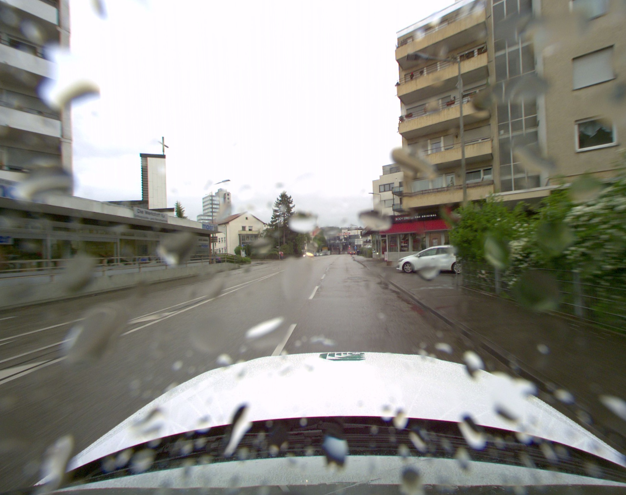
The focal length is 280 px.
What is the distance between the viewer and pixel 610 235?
145 inches

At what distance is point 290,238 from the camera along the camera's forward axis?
7370cm

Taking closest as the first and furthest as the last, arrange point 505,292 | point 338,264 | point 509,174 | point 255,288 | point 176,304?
1. point 505,292
2. point 176,304
3. point 255,288
4. point 509,174
5. point 338,264

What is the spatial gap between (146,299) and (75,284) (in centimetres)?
478

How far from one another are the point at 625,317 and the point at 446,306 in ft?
9.71

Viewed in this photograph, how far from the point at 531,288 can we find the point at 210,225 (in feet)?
79.5

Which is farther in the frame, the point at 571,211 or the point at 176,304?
the point at 176,304

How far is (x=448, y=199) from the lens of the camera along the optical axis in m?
18.0

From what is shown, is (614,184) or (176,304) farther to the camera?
(176,304)

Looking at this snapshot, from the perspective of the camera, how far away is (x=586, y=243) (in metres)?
4.26

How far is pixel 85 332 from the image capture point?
5962 millimetres

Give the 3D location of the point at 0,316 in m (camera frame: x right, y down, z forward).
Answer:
(-10.04, 2.20, 10.01)

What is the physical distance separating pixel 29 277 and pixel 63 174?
6816 mm

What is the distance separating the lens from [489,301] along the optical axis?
7.12 meters

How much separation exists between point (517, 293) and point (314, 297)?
5684 millimetres

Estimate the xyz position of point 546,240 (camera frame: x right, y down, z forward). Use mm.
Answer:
(4404, -122, 4858)

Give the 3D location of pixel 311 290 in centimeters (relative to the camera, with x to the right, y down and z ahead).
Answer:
(-1, 161, 1053)

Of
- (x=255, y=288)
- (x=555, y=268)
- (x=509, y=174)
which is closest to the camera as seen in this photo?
(x=555, y=268)

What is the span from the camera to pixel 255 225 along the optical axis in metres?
72.6

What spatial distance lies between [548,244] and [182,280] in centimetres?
2088

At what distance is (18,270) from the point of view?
41.5 ft

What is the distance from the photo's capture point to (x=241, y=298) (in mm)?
9146
